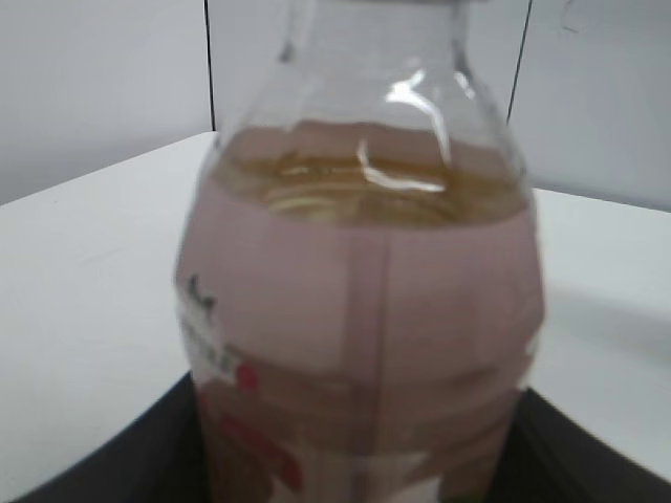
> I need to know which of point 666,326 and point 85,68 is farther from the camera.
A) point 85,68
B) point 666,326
A
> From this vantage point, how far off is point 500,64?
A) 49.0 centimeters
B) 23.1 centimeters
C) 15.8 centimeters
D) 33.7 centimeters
A
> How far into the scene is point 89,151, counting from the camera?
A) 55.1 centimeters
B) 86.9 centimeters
A
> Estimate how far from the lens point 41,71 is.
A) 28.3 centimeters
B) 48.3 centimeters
B
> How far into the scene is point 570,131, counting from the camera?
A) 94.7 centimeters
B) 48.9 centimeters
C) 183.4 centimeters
B
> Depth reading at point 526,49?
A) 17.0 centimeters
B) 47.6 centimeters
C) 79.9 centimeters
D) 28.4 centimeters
B
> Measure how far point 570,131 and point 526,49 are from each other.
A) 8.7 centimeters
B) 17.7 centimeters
A
